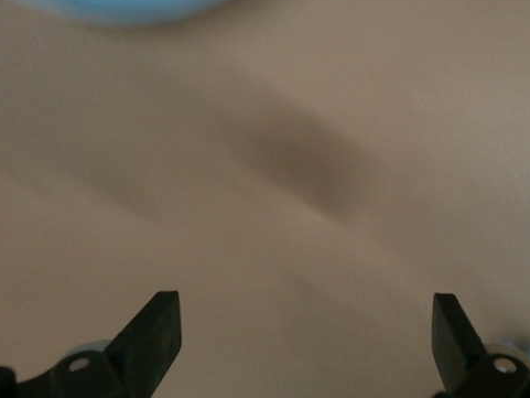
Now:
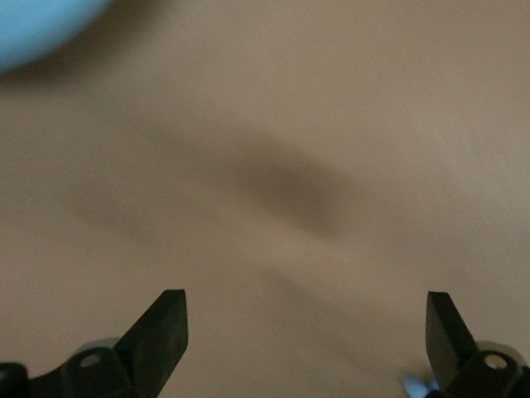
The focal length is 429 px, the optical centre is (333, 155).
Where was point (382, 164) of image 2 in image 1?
[518, 149]
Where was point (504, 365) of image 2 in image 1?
on the gripper
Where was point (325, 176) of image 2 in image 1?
[460, 156]
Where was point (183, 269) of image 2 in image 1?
[309, 234]
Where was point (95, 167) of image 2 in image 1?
[238, 128]
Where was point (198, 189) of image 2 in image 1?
[335, 158]
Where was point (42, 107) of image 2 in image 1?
[194, 65]
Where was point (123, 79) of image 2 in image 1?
[276, 44]
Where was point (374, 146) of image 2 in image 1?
[512, 130]
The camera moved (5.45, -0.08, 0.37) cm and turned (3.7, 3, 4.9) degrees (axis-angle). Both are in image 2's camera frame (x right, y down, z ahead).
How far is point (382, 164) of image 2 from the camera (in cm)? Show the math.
In image 1: (518, 149)
Lens distortion: small
Without the rotation = (518, 149) rotated by (-3.7, -3, -4.9) degrees = (492, 162)
Shift in x = 492 - 382 = 110 px
Pixels from centre = 492 - 333 = 159 px
Depth = (focal length * move right - pixels from centre * move ahead) / shift = (429 * 5.45 - 159 * 0.37) / 110 = (2338.05 - 58.83) / 110 = 2279.22 / 110 = 20.7 cm
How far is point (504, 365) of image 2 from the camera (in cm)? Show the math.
In image 1: it moves with the camera, so can't triangulate
Depth by eye ≈ 10.4 cm
